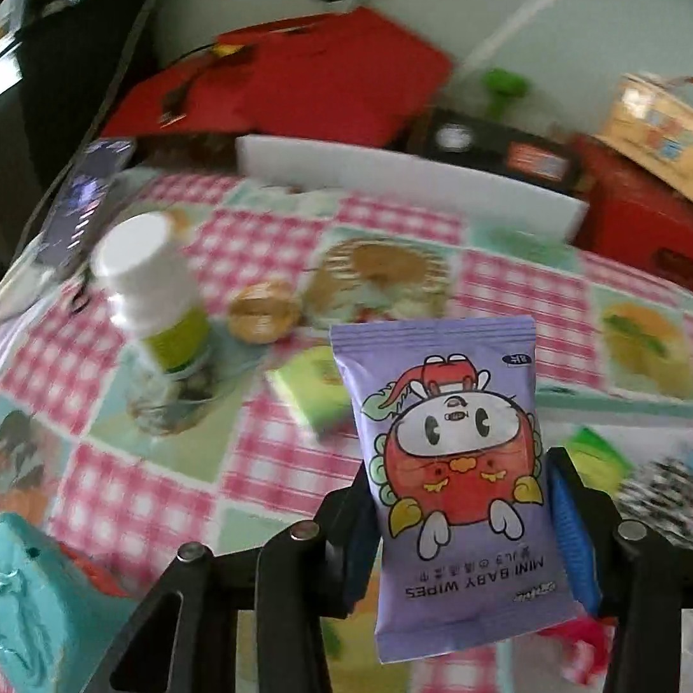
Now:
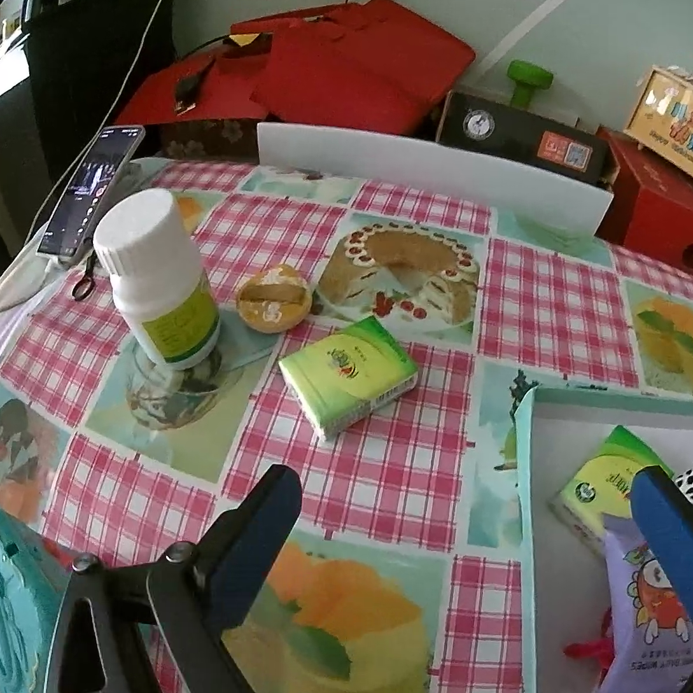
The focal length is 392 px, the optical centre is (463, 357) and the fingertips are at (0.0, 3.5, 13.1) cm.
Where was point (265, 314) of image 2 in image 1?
[256, 327]
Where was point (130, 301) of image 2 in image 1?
[131, 319]
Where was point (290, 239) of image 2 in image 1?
[275, 253]
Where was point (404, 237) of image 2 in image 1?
[382, 250]
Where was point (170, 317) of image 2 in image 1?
[168, 334]
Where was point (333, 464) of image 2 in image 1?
[322, 464]
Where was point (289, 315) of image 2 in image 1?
[278, 327]
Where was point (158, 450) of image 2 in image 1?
[159, 455]
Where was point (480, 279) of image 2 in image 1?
[454, 289]
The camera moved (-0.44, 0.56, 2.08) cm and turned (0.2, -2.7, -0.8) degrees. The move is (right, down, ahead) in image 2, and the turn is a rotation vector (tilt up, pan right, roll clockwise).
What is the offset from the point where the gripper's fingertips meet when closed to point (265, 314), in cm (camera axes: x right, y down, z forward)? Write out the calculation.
Same point in image 1: (256, 327)
Lens distortion: too large to triangulate
Depth ≈ 21.9 cm
Right of the camera ≈ -12.2 cm
Down from the camera ≈ -2.7 cm
Offset = (right, down, depth) − fingertips = (-12.2, -2.7, 21.9) − (0.0, 3.5, 13.1) = (-12.2, -6.2, 8.8) cm
Between the fingers? no
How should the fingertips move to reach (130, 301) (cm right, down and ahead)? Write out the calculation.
Same point in image 1: (131, 319)
Lens distortion: large, but it has little effect on this depth
Without the rotation = (131, 319) rotated by (-0.2, 2.7, 0.8) degrees = (162, 317)
Shift in x = 162 − 130 = 32 px
Pixels from centre = 162 − 463 = -301 px
Depth = (focal length × move right − pixels from centre × move ahead) / shift = (392 × (-0.44) − (-301) × 2.08) / 32 = (-172.48 − (-626.08)) / 32 = 453.6 / 32 = 14.2 cm
Right of the camera ≈ -16.7 cm
Down from the camera ≈ -2.8 cm
Offset = (right, down, depth) − fingertips = (-16.7, -2.8, 14.2) − (0.0, 3.5, 13.1) = (-16.7, -6.3, 1.1) cm
Between the fingers? no
